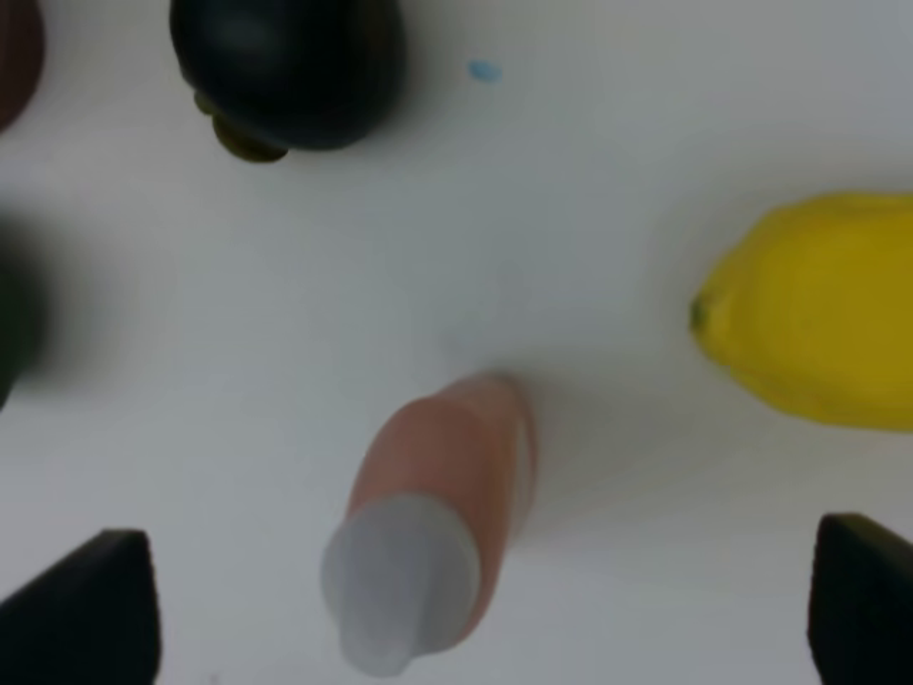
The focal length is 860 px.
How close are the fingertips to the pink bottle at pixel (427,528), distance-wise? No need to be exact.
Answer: 4 cm away.
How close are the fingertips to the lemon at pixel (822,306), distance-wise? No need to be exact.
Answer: 13 cm away.
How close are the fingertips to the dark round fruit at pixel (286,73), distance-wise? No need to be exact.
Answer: 14 cm away.
